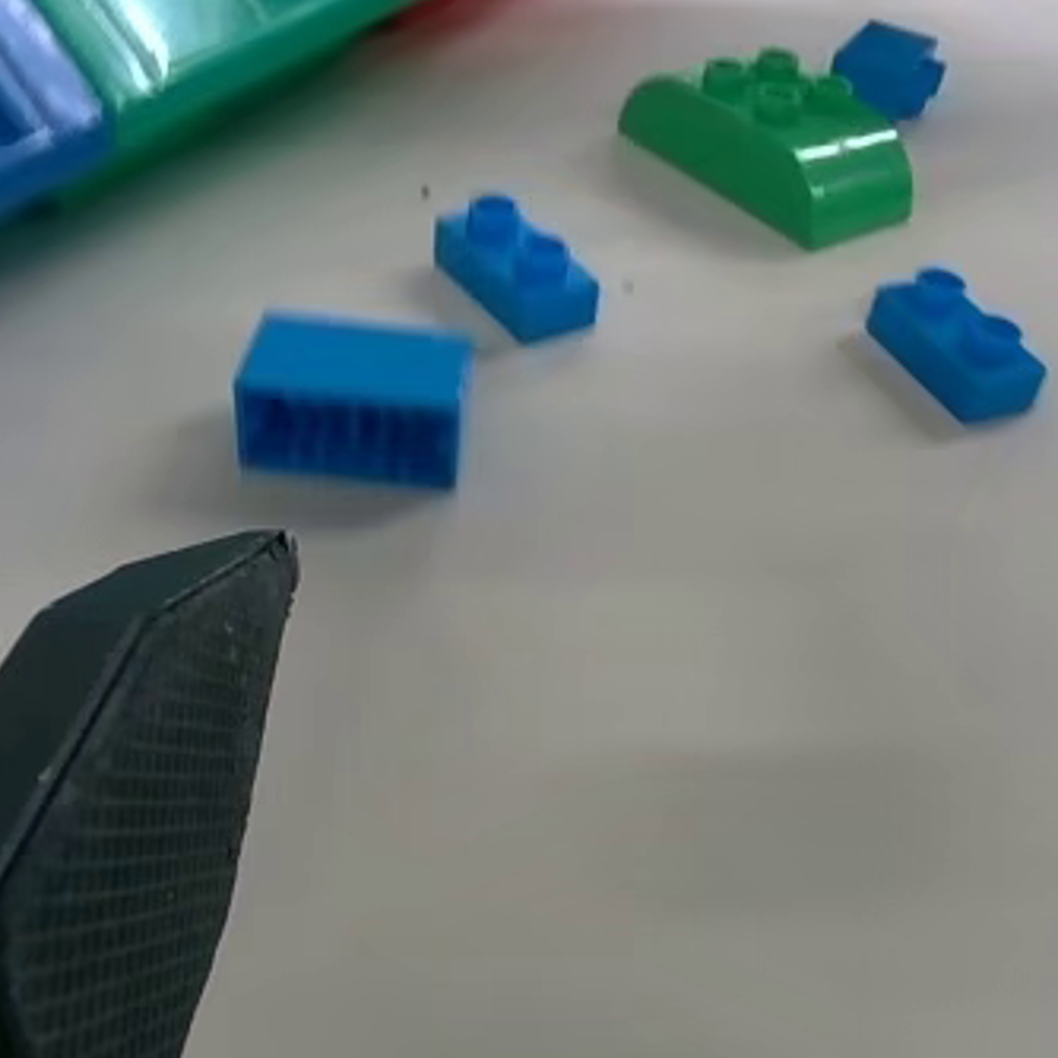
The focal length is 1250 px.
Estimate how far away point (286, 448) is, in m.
0.184
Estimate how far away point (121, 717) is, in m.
0.069
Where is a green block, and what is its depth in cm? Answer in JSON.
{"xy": [777, 137], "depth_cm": 26.3}
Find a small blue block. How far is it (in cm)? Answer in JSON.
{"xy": [511, 264], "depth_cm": 22.4}
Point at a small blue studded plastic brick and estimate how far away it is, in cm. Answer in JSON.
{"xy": [334, 397], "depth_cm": 17.5}
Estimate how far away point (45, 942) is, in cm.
6.0
